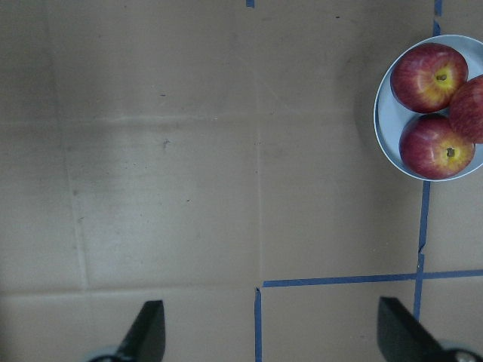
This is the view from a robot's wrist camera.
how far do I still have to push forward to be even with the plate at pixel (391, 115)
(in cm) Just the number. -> 30.5
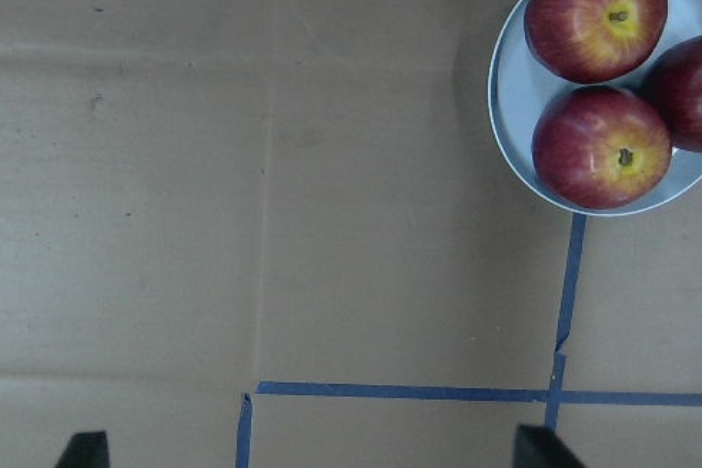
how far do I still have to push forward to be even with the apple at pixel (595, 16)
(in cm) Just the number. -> 24.3
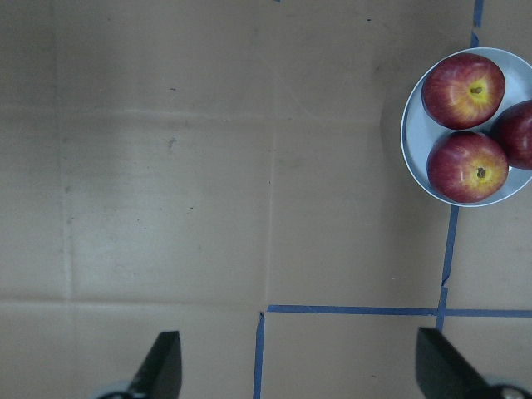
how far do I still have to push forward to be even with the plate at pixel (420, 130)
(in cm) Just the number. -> 30.9
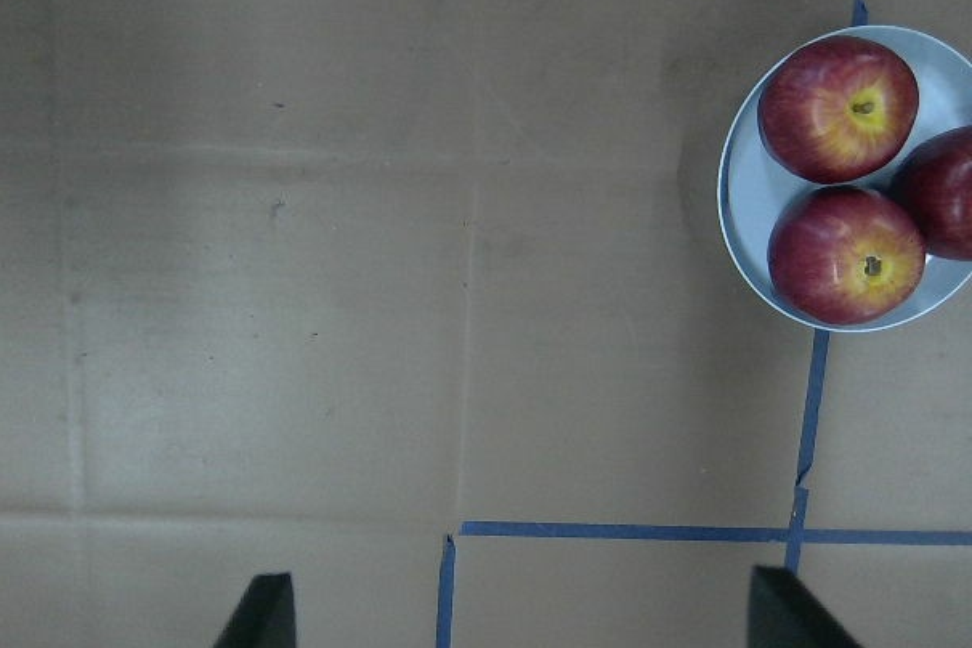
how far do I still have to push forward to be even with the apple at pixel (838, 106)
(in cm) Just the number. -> 24.3
